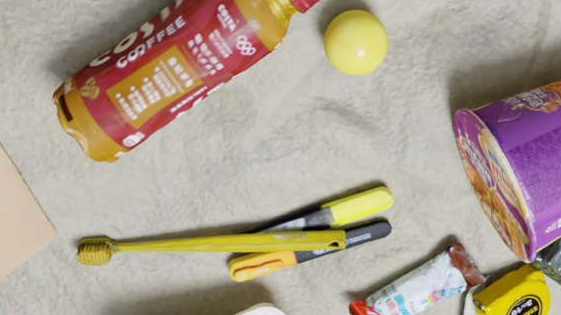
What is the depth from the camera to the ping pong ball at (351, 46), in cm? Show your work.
Edges: (355, 9), (355, 75)
Real size across the view ≈ 4.2 cm
Size in pixels = 75 − 9 = 66 px
Focal length ≈ 920 px
Depth = focal length × real size ÷ size in pixels = 920 × 4.2 ÷ 66 = 58.5 cm
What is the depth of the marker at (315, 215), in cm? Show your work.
Edges: (249, 233), (389, 189)
Real size across the view ≈ 10.5 cm
Size in pixels = √((389 − 249)² + (233 − 189)²) = 147 px
Depth = focal length × real size ÷ size in pixels = 920 × 10.5 ÷ 147 = 65.7 cm
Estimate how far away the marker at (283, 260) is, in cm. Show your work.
Edges: (228, 270), (388, 221)
Real size across the view ≈ 12.2 cm
Size in pixels = √((388 − 228)² + (270 − 221)²) = 167 px
Depth = focal length × real size ÷ size in pixels = 920 × 12.2 ÷ 167 = 67.2 cm
